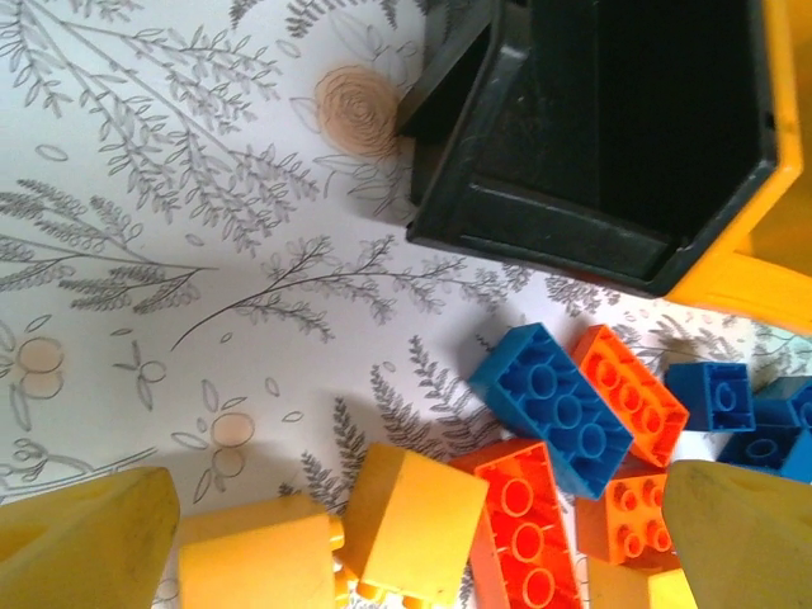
Prompt: Sweeping a vertical line from the image's left edge toward its right, would it reach the yellow lego @ (415, 508) before the yellow brick @ (258, 555)?
[A] no
[B] yes
Response: [A]

Prompt: If the gripper moved left, as seen from its wrist camera, would that carry it toward the yellow brick @ (258, 555)?
[A] yes
[B] no
Response: [A]

